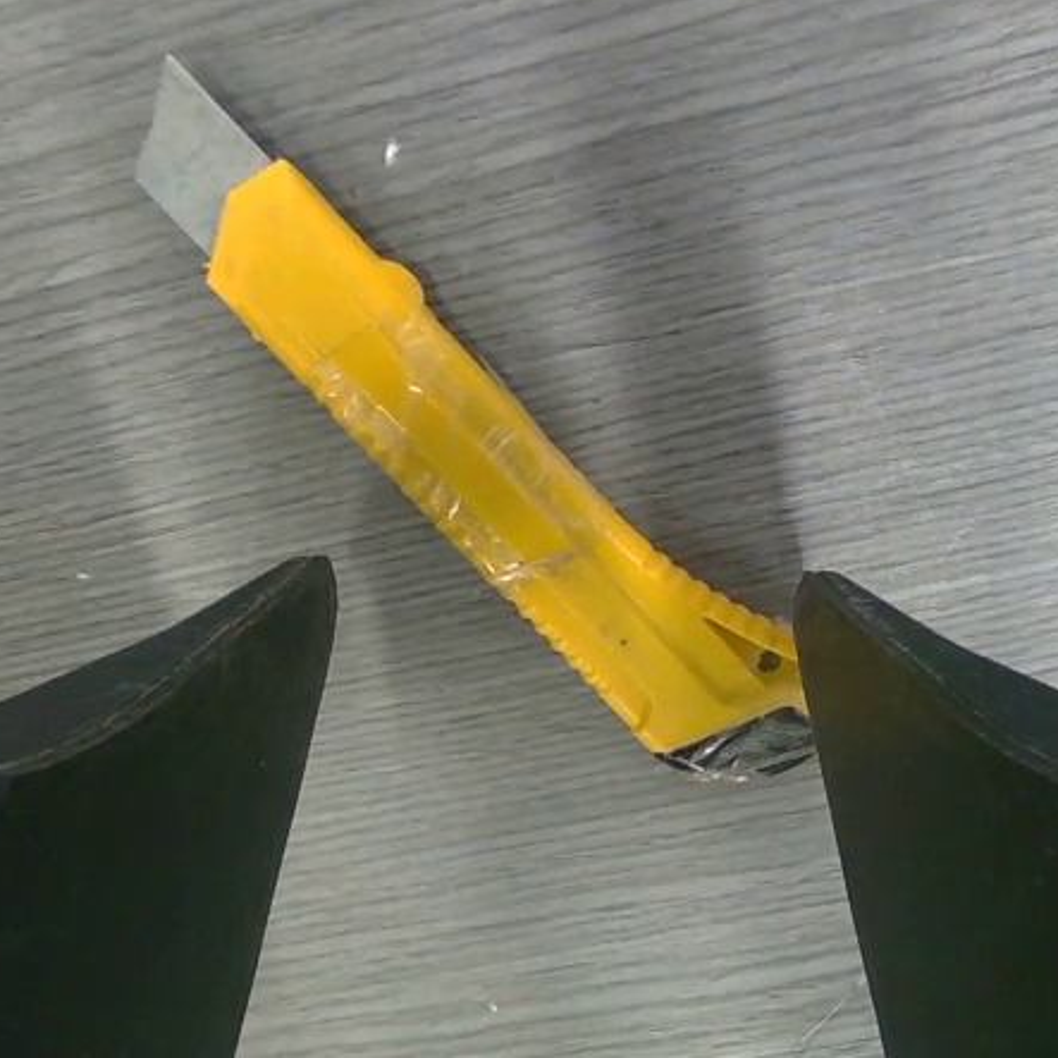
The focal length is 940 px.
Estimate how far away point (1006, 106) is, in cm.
14.3
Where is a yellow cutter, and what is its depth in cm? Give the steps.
Position in the image: (686, 665)
Edge pixels: (144, 148), (751, 720)
Apparent size = √((751 − 144)² + (720 − 148)²) = 834 px
Real size ≈ 13.4 cm
Distance = focal length × real size / apparent size = 940 × 13.4 / 834 = 15.1 cm
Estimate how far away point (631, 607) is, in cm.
14.8
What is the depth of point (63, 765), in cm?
7.4
